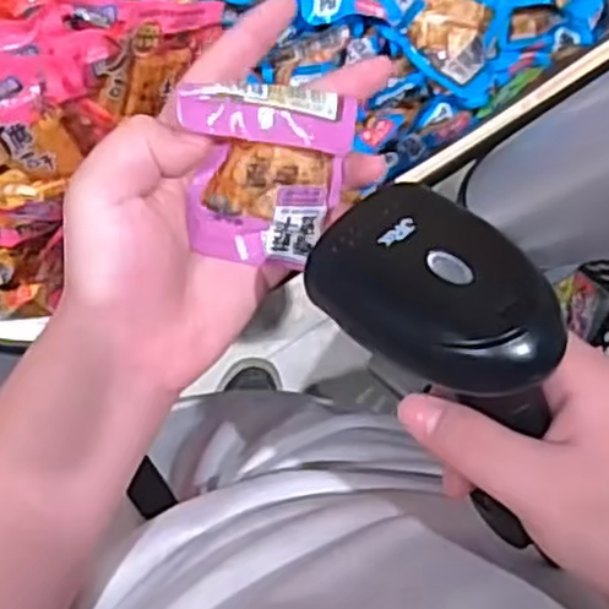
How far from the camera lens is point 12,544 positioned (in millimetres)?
344

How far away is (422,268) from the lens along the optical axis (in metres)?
0.29

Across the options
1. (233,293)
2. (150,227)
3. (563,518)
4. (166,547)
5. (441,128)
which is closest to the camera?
(563,518)

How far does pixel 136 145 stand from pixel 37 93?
0.651ft

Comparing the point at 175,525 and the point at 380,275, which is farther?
the point at 175,525

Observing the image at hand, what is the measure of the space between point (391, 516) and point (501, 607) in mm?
75

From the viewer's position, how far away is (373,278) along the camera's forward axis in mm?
302

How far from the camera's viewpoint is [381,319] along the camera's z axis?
304 millimetres

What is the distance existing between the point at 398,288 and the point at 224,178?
9.2 cm

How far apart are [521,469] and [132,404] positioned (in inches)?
6.02

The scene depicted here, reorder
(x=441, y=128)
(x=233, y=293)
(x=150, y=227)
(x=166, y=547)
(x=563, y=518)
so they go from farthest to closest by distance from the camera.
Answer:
(x=441, y=128), (x=166, y=547), (x=233, y=293), (x=150, y=227), (x=563, y=518)

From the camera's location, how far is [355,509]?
398mm

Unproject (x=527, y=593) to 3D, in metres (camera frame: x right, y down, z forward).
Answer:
(0.090, 0.117, 0.343)

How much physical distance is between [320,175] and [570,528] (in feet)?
0.56

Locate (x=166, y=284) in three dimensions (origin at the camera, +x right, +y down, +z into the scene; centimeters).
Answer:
(-5.4, -0.8, 33.3)

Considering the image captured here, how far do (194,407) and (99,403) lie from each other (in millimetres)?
255

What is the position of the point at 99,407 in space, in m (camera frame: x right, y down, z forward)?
(-0.081, 0.041, 0.339)

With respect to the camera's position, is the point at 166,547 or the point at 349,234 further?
the point at 166,547

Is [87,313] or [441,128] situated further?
[441,128]

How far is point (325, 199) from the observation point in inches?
14.44

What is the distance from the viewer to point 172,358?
34.4 cm

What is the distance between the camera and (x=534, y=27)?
0.57m

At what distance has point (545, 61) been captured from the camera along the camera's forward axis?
56.9cm
